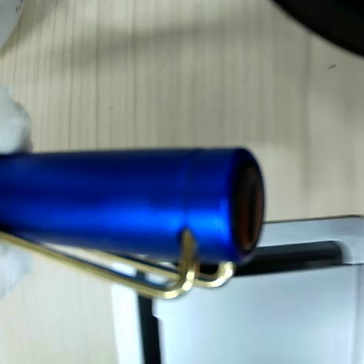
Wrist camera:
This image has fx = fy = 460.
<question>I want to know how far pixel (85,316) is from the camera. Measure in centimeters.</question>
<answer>~16.8 cm.</answer>
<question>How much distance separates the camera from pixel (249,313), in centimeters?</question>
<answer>~17.4 cm.</answer>
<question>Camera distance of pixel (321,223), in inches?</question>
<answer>~6.8 in.</answer>
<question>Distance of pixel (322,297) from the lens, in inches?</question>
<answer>~6.9 in.</answer>
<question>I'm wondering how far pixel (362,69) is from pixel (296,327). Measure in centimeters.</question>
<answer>~11.4 cm.</answer>
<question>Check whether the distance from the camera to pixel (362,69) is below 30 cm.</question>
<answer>Yes.</answer>
